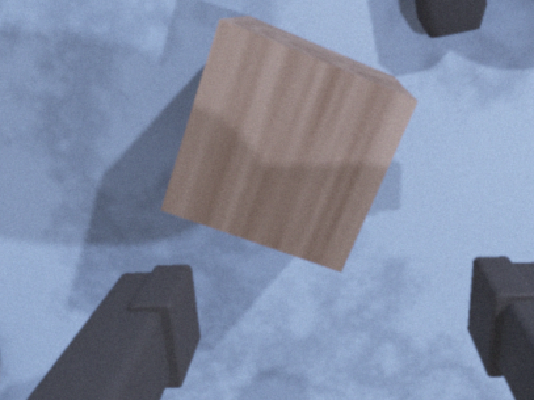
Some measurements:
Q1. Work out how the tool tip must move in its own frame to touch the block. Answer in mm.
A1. 11 millimetres to the left / 34 millimetres up / 14 millimetres forward

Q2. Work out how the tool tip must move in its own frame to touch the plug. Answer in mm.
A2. 32 millimetres to the right / 64 millimetres up / 46 millimetres forward

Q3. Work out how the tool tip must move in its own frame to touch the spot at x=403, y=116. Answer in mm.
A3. 16 millimetres to the right / 40 millimetres up / 14 millimetres forward

